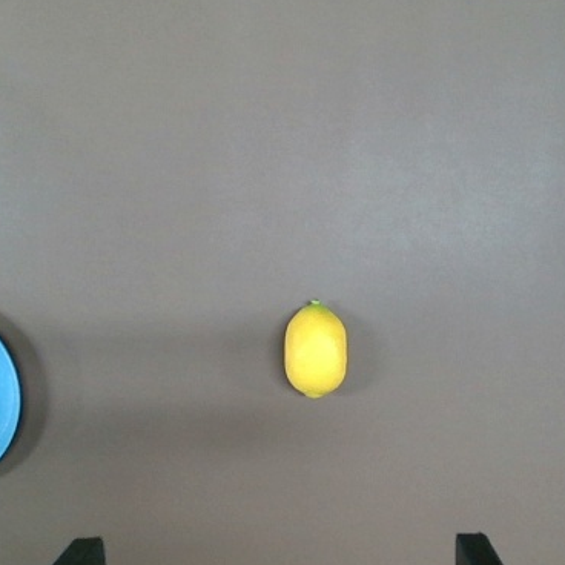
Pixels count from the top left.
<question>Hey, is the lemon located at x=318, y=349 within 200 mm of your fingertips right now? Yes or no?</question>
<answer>no</answer>
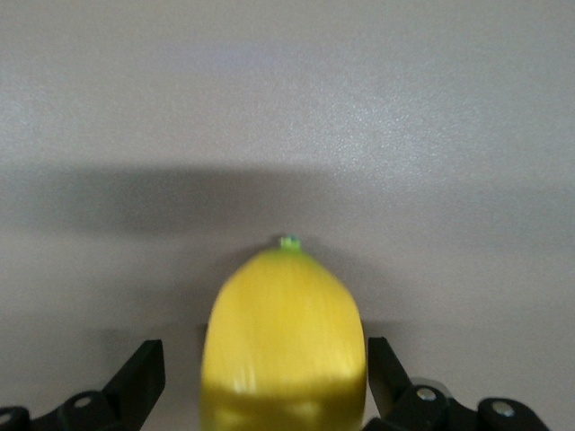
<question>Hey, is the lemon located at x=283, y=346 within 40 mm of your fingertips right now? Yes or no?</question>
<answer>no</answer>
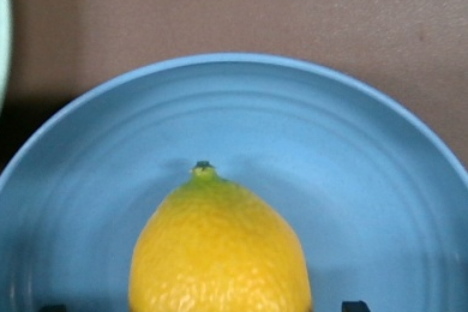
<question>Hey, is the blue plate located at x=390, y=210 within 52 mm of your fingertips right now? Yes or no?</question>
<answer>no</answer>
